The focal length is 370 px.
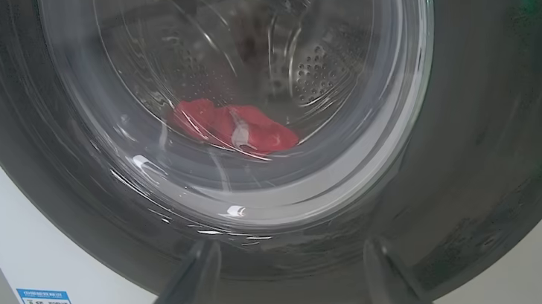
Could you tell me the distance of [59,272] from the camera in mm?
485

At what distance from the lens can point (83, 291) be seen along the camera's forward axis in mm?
504

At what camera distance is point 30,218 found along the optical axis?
1.436ft

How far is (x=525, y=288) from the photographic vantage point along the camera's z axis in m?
0.72
